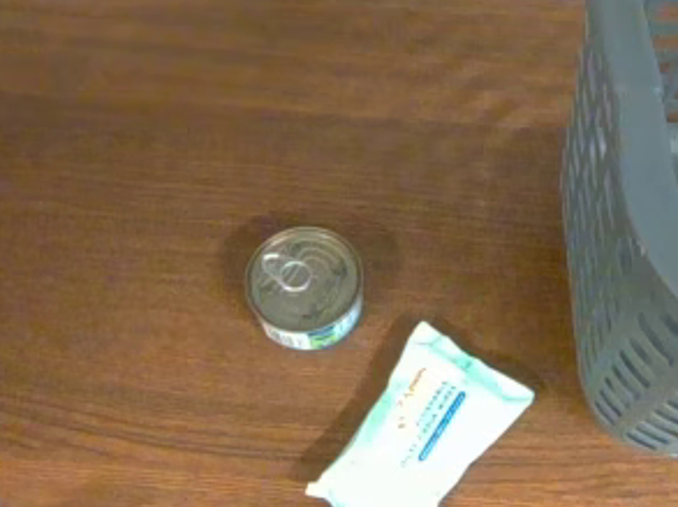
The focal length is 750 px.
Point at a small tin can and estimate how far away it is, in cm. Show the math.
Position in the image: (304, 274)
Edge pixels: (304, 228), (304, 348)
Size in pixels = 348 - 228 = 120 px
Actual size ≈ 7.9 cm
Depth = focal length · actual size / size in pixels = 750 · 7.9 / 120 = 49.4 cm
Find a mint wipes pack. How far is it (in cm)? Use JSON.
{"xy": [447, 408], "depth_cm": 44.9}
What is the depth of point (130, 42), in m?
0.620
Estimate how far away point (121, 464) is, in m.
0.459
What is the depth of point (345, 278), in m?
0.484
